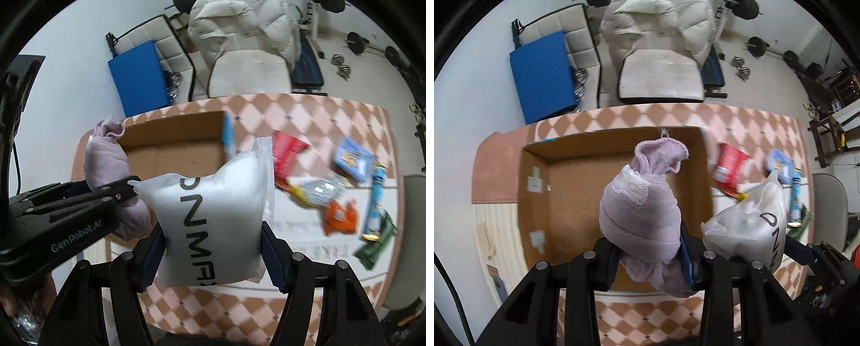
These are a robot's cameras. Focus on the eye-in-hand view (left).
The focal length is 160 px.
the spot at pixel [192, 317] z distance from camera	32 cm
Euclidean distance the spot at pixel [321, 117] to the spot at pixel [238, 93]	51 cm
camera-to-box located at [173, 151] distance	40 cm
